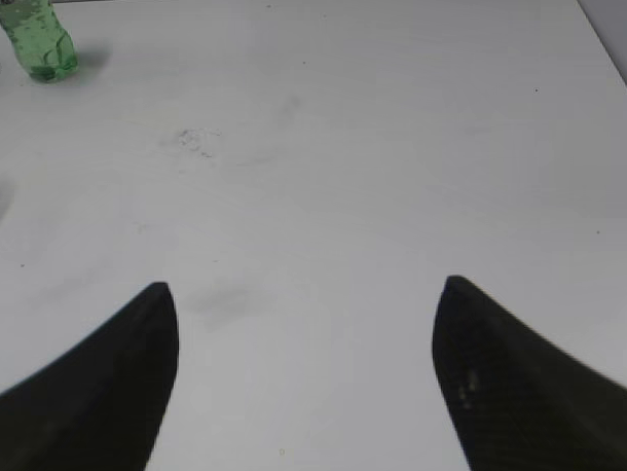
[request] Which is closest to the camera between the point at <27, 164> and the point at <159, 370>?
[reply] point at <159, 370>
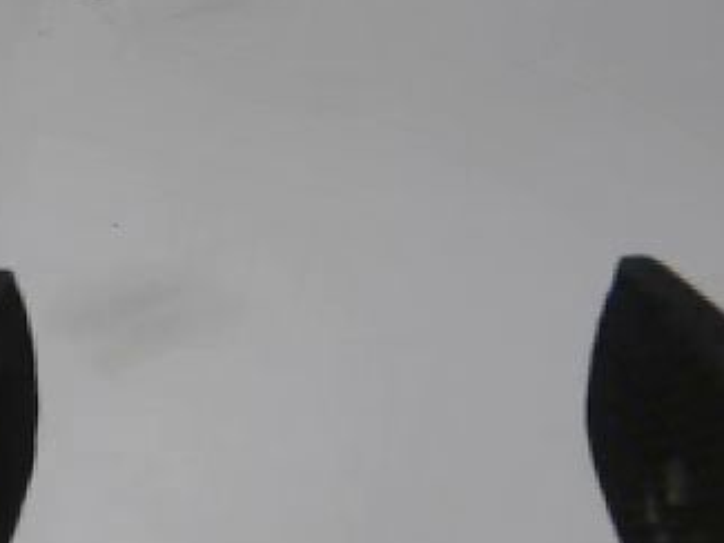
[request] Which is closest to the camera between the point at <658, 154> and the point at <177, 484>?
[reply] point at <177, 484>
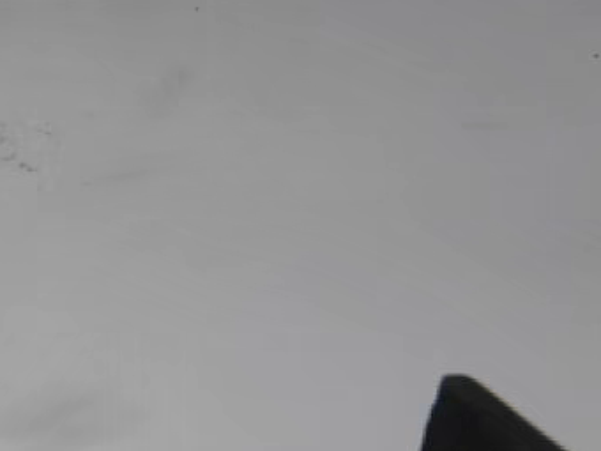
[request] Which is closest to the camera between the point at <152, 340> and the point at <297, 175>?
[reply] point at <152, 340>
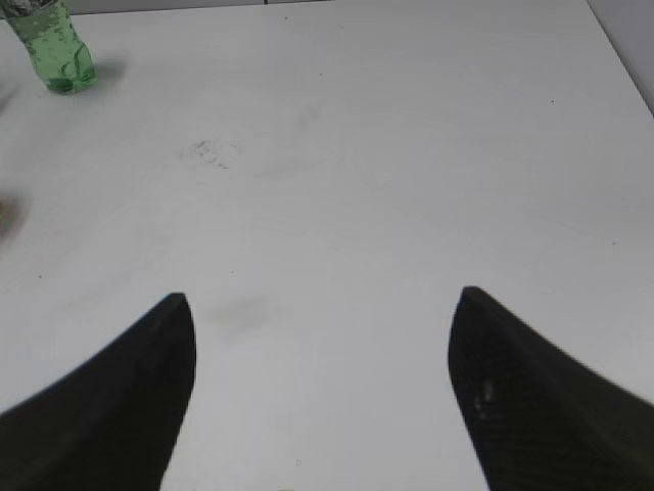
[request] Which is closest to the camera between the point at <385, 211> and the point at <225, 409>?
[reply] point at <225, 409>
